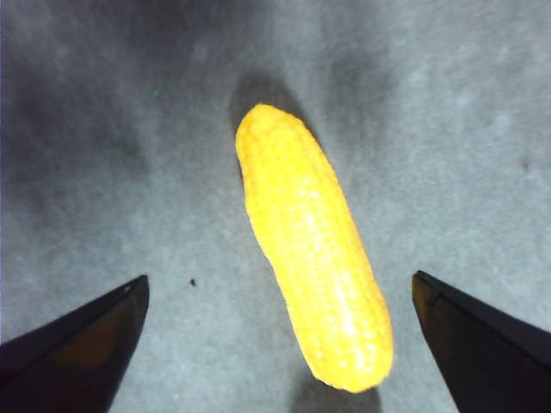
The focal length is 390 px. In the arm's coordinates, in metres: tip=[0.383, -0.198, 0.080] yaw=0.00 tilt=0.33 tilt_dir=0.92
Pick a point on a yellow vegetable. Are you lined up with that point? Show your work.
Yellow vegetable: at (303, 224)
Spot straight below the gripper: (260, 255)
Gap right in the image ≈ 0.015 m
Gap up in the image ≈ 0.016 m
Image right, in the arm's axes = (cos(yaw), sin(yaw)) = (cos(0.00), sin(0.00)) = (1.000, 0.000)
Image up, in the arm's axes = (-sin(yaw), cos(yaw)) = (0.000, 1.000)
Move = gap right × image right + gap up × image up = 0.015 × (1.000, 0.000) + 0.016 × (0.000, 1.000) = (0.015, 0.016) m
Goal = tip + move = (0.383, -0.198) + (0.015, 0.016) = (0.398, -0.182) m
Length of the move = √(0.015² + 0.016²) = 0.022 m
Lined up (within 0.02 m)? 0.022 ≥ 0.02, so no
